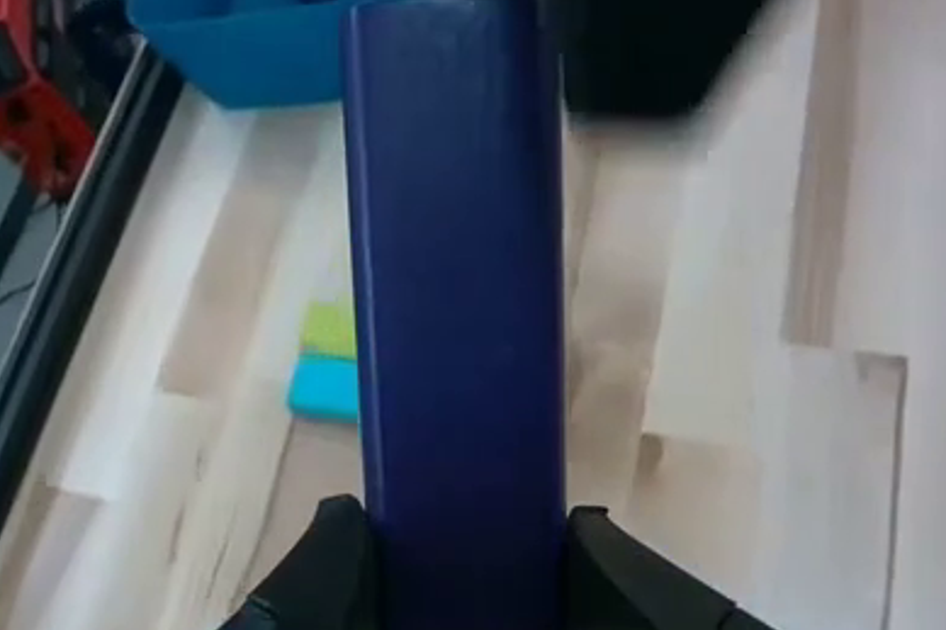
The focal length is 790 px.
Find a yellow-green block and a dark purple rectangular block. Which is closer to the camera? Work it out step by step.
Yellow-green block: pixel (329, 336), depth ≈ 33.7 cm
Dark purple rectangular block: pixel (448, 57), depth ≈ 8.5 cm
Depths: 8.5 < 33.7
Answer: dark purple rectangular block
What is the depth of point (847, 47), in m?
0.333
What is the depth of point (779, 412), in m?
0.288
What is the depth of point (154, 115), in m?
0.422
